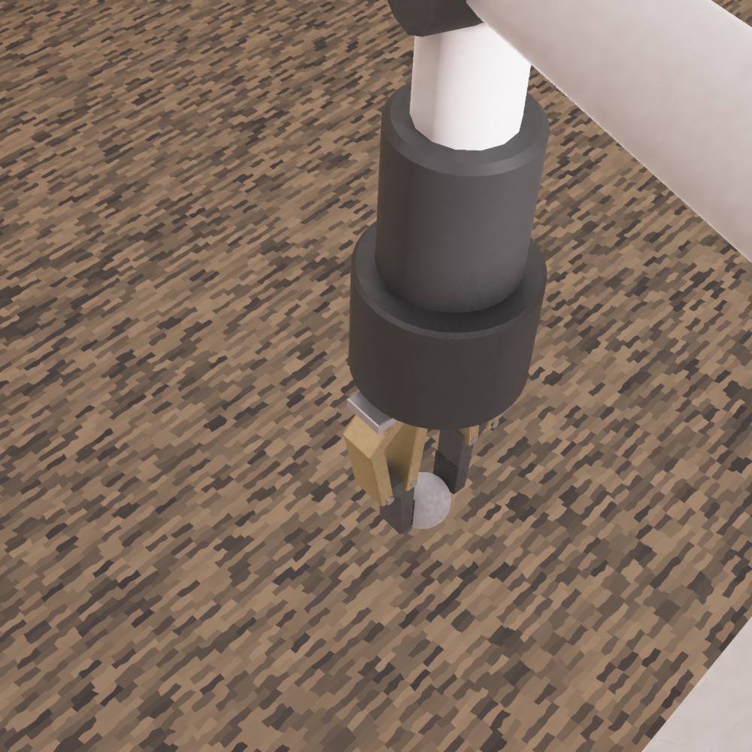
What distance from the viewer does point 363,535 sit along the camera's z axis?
179.2 cm

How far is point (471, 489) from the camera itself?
185.4cm

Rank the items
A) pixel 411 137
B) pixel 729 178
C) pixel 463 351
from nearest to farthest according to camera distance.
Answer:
pixel 729 178 < pixel 411 137 < pixel 463 351

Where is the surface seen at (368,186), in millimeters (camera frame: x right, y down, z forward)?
(-14, -383, 2382)

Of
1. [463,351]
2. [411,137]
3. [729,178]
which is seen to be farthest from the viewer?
[463,351]

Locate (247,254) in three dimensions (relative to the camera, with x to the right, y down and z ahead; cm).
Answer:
(-24.2, -23.0, 223.4)

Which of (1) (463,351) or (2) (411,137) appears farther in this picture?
(1) (463,351)

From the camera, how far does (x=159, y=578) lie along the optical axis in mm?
1735

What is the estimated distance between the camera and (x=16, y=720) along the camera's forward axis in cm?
158.0

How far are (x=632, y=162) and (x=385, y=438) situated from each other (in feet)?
6.729

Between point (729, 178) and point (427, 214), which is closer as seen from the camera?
point (729, 178)

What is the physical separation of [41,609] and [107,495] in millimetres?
216

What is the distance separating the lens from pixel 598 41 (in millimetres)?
295

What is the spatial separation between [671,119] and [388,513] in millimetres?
356

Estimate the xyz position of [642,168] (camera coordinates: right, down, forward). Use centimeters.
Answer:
(54.9, -42.8, 243.3)

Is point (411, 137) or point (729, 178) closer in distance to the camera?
point (729, 178)

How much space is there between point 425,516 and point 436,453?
0.108 feet

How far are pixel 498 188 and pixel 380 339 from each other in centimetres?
8.9

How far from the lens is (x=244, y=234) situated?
227.4 cm

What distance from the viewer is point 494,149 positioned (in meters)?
0.417

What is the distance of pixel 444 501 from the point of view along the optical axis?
605 millimetres

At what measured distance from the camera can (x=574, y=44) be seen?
0.996 feet

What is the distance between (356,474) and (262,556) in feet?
4.053
